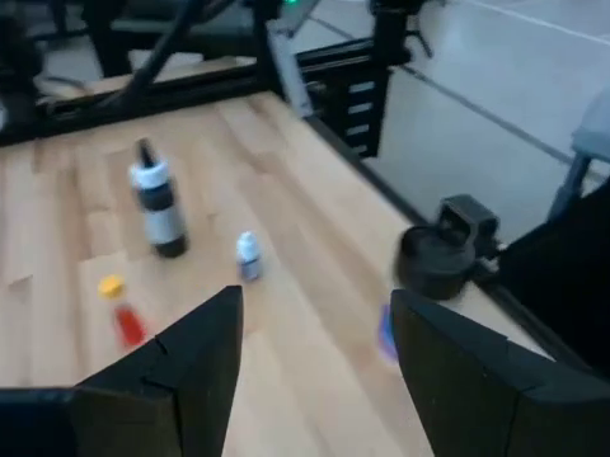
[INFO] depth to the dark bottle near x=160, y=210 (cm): 34.9
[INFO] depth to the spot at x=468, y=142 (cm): 222.2
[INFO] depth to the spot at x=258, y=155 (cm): 52.9
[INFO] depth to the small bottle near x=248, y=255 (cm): 35.1
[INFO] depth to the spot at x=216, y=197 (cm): 46.0
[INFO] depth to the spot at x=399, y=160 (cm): 207.3
